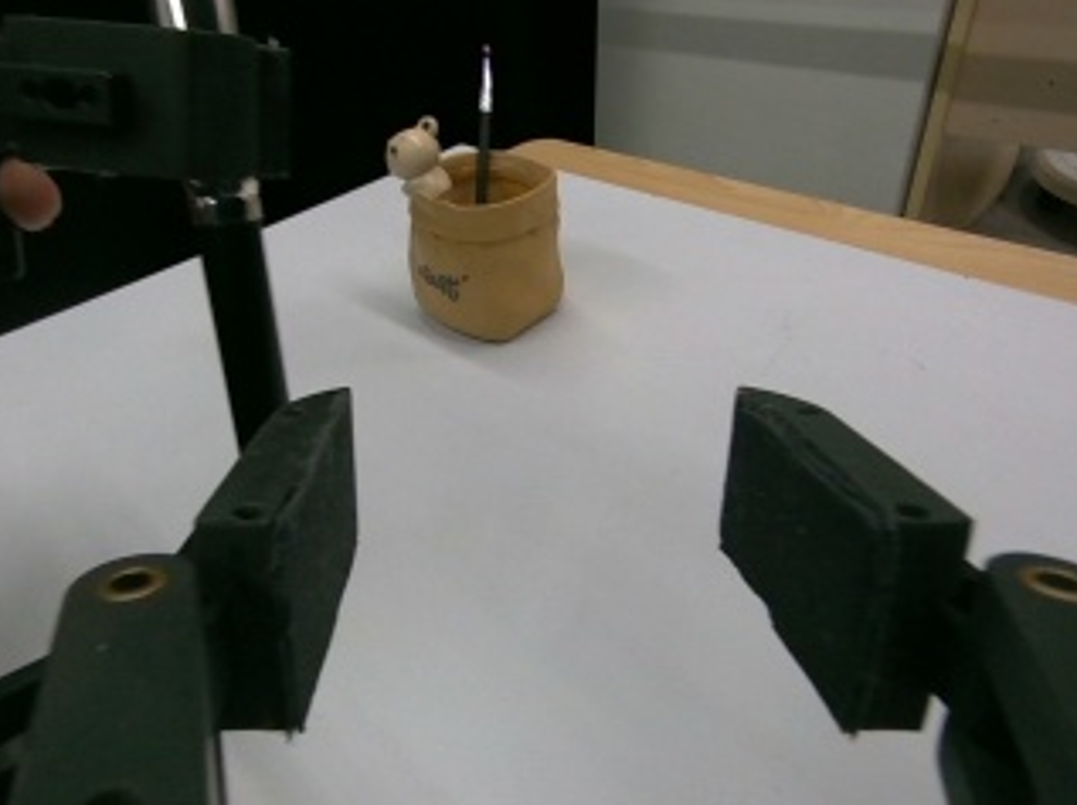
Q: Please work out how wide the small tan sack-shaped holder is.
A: 7.7cm.
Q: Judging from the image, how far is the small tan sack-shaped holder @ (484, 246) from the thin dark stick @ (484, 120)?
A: 8.4cm.
